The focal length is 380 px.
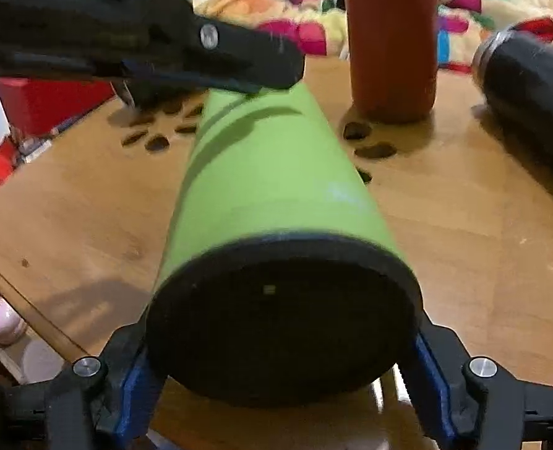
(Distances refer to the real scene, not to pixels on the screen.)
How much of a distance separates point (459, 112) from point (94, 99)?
54.5 centimetres

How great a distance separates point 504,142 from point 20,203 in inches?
13.56

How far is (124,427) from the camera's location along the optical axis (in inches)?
2.60

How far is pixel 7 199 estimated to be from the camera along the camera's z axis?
25.2 cm

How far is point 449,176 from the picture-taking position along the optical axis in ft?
0.64

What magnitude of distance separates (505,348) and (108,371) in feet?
0.44

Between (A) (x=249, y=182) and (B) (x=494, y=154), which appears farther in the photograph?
(B) (x=494, y=154)

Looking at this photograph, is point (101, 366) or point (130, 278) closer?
point (101, 366)

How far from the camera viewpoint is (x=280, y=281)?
0.07m

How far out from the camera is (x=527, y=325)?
126mm

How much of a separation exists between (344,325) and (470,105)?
23.6 cm

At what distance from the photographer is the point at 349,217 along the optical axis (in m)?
0.08

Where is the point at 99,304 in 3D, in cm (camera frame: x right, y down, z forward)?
(-8.4, 3.9, 16.6)

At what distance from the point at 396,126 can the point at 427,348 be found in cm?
18.6

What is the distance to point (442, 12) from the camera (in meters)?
0.54

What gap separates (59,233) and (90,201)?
0.03 m

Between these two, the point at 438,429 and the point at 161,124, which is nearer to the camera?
the point at 438,429

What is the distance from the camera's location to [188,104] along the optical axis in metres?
0.31

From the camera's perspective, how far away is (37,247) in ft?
0.67

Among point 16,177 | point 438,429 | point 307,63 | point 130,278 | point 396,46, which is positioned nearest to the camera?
point 438,429

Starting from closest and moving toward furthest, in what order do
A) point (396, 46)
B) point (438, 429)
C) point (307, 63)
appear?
point (438, 429), point (396, 46), point (307, 63)

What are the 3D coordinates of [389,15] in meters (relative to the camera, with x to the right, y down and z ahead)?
(0.065, -0.119, 0.189)

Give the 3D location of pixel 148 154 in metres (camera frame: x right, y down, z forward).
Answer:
(-0.091, -0.049, 0.258)
